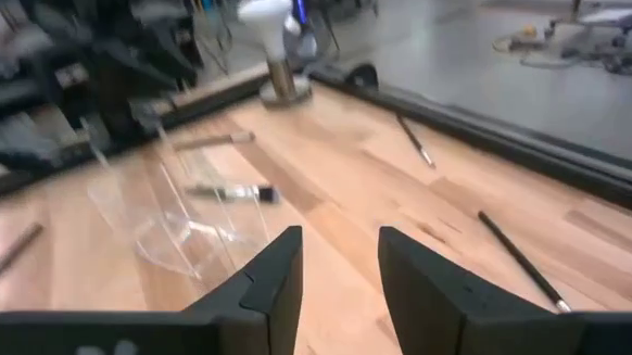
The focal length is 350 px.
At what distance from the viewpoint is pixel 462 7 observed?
405.7 cm

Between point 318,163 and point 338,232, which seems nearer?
point 338,232

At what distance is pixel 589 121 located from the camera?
6.249ft

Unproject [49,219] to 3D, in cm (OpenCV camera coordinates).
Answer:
(-36.2, 5.8, 46.6)

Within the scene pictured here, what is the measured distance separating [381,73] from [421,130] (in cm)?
263.2

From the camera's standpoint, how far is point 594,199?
0.33 metres

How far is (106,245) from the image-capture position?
401mm

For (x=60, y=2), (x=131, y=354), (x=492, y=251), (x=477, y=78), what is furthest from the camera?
(x=477, y=78)

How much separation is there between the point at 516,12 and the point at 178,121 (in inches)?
157.37

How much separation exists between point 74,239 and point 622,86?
2779 mm

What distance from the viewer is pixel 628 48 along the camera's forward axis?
7.917 ft

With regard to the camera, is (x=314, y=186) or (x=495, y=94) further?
(x=495, y=94)

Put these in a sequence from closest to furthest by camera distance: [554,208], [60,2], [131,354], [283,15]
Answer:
[131,354] < [554,208] < [60,2] < [283,15]

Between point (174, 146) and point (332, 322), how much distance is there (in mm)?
432

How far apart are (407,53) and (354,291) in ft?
10.62

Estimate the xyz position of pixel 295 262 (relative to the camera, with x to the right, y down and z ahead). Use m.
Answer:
(-0.005, 0.020, 0.083)

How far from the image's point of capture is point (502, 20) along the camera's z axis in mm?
3454

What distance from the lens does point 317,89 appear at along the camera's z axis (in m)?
0.67

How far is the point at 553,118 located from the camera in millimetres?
1984

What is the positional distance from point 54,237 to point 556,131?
2.18 metres

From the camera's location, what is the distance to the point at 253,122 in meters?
0.61

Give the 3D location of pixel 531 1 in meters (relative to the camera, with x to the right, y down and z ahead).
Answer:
(2.266, -1.851, 3.726)

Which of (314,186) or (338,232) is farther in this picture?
(314,186)
